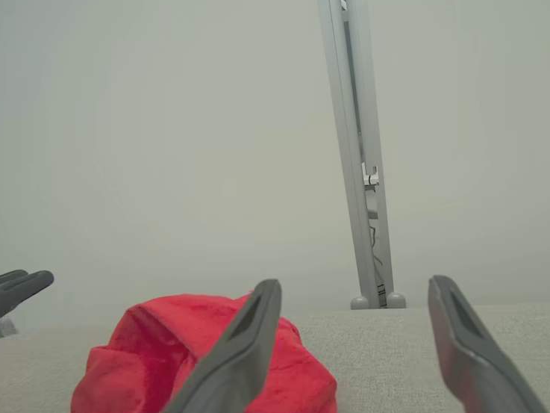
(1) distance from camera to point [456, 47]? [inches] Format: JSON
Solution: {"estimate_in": 22.7}
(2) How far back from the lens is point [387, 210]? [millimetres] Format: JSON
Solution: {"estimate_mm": 675}
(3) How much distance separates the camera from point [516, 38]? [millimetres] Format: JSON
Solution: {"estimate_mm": 543}
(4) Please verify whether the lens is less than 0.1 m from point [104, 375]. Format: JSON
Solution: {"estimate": false}
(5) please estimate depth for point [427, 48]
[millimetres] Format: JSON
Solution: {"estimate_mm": 594}
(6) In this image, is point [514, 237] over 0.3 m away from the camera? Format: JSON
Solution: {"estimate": true}
